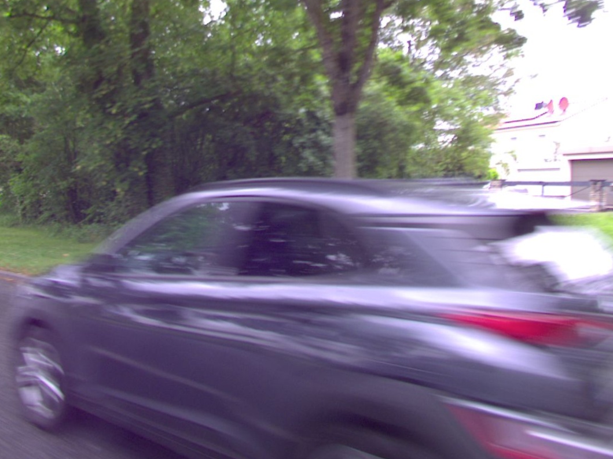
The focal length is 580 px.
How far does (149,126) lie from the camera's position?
43.8ft

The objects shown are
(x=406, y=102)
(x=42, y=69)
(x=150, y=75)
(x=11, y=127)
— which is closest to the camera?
(x=406, y=102)

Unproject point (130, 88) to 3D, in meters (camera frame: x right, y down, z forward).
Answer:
(-4.00, -3.13, 12.83)

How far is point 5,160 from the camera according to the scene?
78.1ft

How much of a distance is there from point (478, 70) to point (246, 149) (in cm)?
1250

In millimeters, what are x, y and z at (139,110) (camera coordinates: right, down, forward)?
(-3913, -2722, 13242)

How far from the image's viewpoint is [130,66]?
1548 cm

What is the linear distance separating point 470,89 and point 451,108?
963 millimetres

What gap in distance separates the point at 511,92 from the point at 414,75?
9872 millimetres

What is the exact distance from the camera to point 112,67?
1265 cm

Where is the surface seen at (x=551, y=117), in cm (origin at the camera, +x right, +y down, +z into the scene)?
(1897, -853, 4466)

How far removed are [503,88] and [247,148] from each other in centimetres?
997

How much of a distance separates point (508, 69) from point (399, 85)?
10.3m

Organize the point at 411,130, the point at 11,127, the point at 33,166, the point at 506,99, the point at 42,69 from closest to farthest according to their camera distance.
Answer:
the point at 411,130
the point at 42,69
the point at 506,99
the point at 33,166
the point at 11,127

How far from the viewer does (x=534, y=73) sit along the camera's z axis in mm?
20427

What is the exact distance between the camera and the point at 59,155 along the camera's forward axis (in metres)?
23.8

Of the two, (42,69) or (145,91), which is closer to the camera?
(145,91)

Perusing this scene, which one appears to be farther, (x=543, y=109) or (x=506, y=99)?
(x=543, y=109)

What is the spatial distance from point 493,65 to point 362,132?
8.72 meters

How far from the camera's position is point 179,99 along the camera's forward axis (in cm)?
1727

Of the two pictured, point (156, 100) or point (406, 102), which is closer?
point (406, 102)

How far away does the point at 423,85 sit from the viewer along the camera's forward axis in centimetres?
1159

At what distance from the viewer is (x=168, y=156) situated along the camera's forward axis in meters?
14.6
